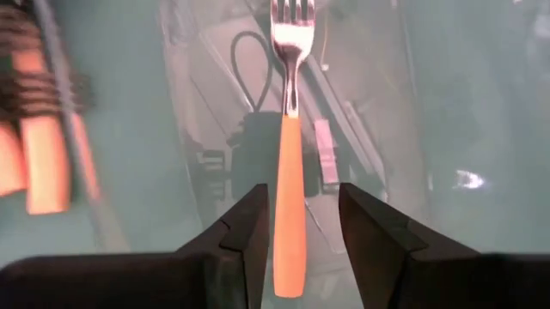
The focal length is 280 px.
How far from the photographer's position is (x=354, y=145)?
0.172 m

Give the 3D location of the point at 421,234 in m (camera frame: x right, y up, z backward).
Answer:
(0.035, -0.019, -0.065)

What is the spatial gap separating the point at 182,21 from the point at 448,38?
0.162m

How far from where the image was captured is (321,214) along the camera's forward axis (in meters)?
0.173

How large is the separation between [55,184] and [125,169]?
38mm

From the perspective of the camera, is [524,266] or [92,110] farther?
[92,110]

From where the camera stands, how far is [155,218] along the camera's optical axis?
172 millimetres

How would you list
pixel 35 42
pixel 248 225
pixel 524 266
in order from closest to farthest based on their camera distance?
pixel 524 266 < pixel 248 225 < pixel 35 42

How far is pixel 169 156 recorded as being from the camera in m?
0.171

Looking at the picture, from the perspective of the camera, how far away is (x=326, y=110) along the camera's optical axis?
170 millimetres

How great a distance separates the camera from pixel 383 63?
0.170 meters

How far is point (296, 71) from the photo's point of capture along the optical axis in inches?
6.15

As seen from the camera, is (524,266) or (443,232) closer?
(524,266)

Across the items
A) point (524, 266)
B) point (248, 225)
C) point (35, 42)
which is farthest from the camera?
point (35, 42)

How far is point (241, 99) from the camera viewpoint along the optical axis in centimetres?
17.0

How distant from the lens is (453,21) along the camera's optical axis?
0.170 metres

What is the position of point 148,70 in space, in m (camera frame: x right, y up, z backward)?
(-0.076, 0.050, -0.167)

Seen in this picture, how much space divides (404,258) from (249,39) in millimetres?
148

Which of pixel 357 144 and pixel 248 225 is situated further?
pixel 357 144

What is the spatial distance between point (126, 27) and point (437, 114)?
19.7 cm

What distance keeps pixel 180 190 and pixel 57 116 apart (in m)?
0.084

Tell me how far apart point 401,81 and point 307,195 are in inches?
3.59

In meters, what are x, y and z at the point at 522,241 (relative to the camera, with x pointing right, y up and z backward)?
(0.161, -0.057, -0.180)
